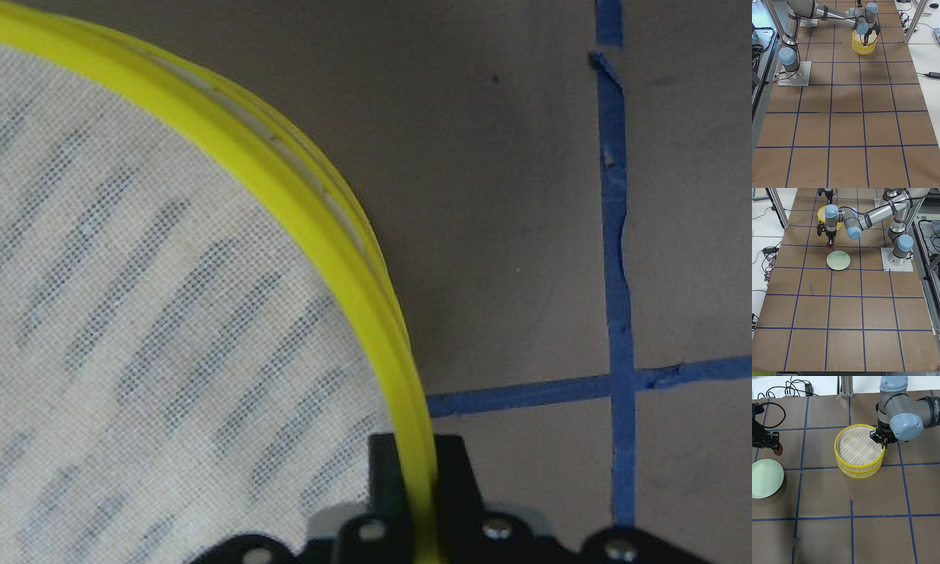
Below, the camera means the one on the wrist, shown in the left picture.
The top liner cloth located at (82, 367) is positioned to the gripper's left.
